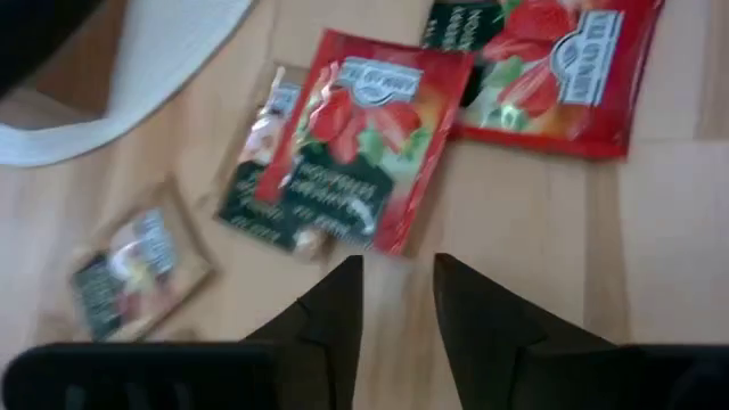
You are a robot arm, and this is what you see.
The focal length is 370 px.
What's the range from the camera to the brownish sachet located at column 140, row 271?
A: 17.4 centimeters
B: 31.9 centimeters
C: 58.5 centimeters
A
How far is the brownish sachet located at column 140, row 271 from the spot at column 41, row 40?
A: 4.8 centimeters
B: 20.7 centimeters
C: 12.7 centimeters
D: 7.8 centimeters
C
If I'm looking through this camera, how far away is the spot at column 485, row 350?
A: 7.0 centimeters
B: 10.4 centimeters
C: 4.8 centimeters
A
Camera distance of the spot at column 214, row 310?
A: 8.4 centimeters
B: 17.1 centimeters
B
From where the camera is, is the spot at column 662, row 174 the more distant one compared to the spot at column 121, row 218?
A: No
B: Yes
A
